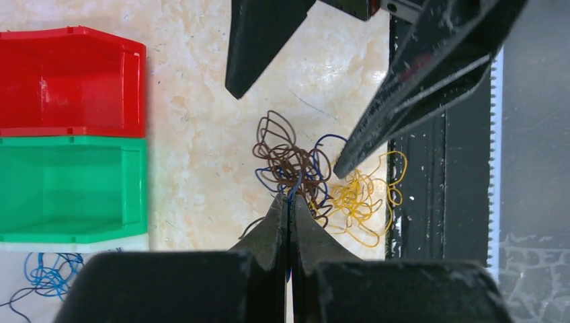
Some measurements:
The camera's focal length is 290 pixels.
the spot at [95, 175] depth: 40.2 cm
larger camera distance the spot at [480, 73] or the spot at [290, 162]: the spot at [290, 162]
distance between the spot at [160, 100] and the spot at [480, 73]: 37.7 cm
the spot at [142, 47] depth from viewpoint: 36.6 cm
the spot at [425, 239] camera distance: 36.4 cm
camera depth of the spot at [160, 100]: 39.4 cm
